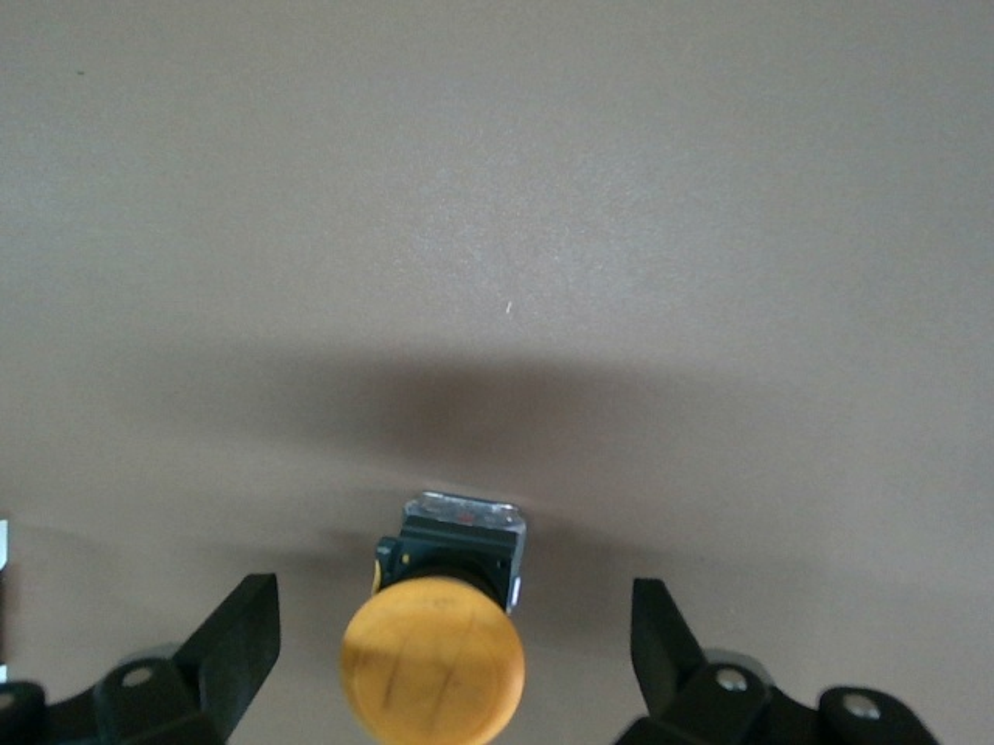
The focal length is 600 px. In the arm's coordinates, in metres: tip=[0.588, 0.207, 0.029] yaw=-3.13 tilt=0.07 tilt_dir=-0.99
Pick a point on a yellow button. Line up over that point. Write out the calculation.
Yellow button: at (434, 663)
Spot straight below the gripper: (461, 593)
Gap right in the picture ~ -0.002 m
Gap up in the picture ~ 0.004 m
Picture right, in the arm's axes = (cos(yaw), sin(yaw)) = (cos(-3.13), sin(-3.13)) = (-1.000, -0.012)
Picture up, in the arm's axes = (-sin(yaw), cos(yaw)) = (0.012, -1.000)
Move = gap right * picture right + gap up * picture up = -0.002 * (-1.000, -0.012) + 0.004 * (0.012, -1.000) = (0.002, -0.004) m
Target = tip + move = (0.588, 0.207) + (0.002, -0.004) = (0.590, 0.203) m
Distance to move = sqrt(0.002**2 + (-0.004)**2) = 0.004 m
Lined up already (within 0.02 m)? 0.004 < 0.02, so yes
